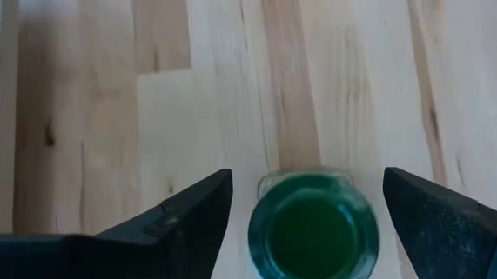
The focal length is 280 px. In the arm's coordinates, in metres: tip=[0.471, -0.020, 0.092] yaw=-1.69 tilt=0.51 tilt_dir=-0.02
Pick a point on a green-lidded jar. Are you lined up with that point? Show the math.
Green-lidded jar: pixel (313, 232)
Where the gripper would land: (306, 179)
Offset right in the picture ~ 0.002 m
Offset up in the picture ~ -0.016 m
Picture right, in the arm's axes = (cos(yaw), sin(yaw)) = (cos(-1.69), sin(-1.69)) = (-0.119, -0.993)
Picture up, in the arm's axes = (-sin(yaw), cos(yaw)) = (0.993, -0.119)
Move = offset right * picture right + offset up * picture up = 0.002 * (-0.119, -0.993) + (-0.016) * (0.993, -0.119) = (-0.016, 0.000) m
Goal = tip + move = (0.471, -0.020) + (-0.016, 0.000) = (0.455, -0.020) m
Length of the move = sqrt((-0.016)**2 + 0.000**2) = 0.016 m
Lined up (within 0.02 m)? 0.016 < 0.02, so yes
